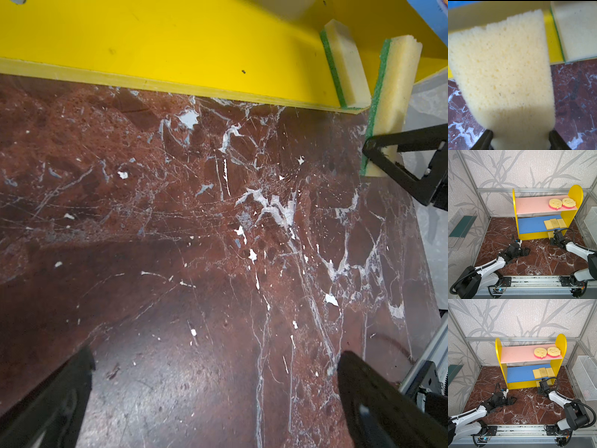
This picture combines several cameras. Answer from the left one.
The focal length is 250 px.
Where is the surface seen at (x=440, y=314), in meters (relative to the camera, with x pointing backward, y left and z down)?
(-0.585, -0.484, 0.190)

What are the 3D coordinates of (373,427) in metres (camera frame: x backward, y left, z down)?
(-0.079, -0.046, 0.058)

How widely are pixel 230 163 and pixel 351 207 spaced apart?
22.9 cm

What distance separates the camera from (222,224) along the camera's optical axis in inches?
8.42

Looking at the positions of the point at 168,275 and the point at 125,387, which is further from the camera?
the point at 168,275

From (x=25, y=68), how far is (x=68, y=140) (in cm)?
4.0

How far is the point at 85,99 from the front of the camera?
15.9 centimetres

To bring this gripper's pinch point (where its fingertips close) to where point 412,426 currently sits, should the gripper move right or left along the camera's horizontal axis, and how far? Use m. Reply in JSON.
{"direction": "right", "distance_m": 0.050}

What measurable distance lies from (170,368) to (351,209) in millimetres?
321

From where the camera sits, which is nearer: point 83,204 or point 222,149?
point 83,204

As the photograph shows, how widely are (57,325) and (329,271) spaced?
10.93 inches

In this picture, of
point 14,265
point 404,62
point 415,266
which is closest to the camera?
point 14,265

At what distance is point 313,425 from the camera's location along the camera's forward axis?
9.62 inches

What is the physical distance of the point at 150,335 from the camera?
0.16m

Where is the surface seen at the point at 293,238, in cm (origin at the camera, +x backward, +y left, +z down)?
(-27.2, -7.3, 1.5)

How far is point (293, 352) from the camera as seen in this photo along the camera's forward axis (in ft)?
0.80

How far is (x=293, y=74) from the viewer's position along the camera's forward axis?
30.6 centimetres

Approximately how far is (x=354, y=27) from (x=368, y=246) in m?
0.33

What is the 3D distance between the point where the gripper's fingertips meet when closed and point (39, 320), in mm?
97

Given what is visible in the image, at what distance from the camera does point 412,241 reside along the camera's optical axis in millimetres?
520

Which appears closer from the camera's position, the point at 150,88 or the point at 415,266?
the point at 150,88

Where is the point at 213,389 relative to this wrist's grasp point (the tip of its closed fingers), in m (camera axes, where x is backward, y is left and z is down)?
(-0.088, 0.004, 0.061)

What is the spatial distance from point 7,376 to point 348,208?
387 millimetres

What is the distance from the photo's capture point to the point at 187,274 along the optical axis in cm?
18.5

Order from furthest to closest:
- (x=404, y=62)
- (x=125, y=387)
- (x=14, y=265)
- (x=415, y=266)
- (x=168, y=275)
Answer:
1. (x=415, y=266)
2. (x=404, y=62)
3. (x=168, y=275)
4. (x=125, y=387)
5. (x=14, y=265)

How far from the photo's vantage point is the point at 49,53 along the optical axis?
5.45 inches

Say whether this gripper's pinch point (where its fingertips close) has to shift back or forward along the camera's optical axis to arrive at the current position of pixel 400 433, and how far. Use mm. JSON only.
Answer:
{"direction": "back", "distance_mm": 29}
